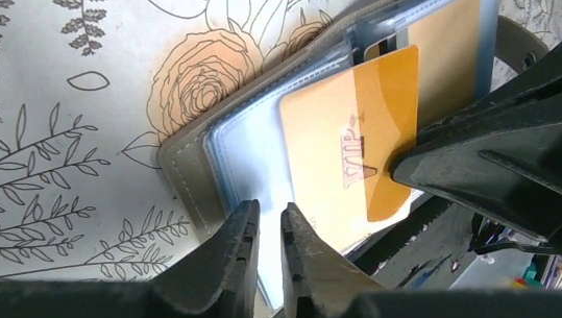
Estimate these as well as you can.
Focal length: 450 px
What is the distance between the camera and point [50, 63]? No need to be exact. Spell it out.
Nine centimetres

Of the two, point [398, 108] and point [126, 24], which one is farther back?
Point [398, 108]

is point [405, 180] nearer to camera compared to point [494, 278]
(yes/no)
Yes

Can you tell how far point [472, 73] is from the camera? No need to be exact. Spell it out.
Nineteen centimetres

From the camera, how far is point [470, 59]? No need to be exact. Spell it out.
Eighteen centimetres

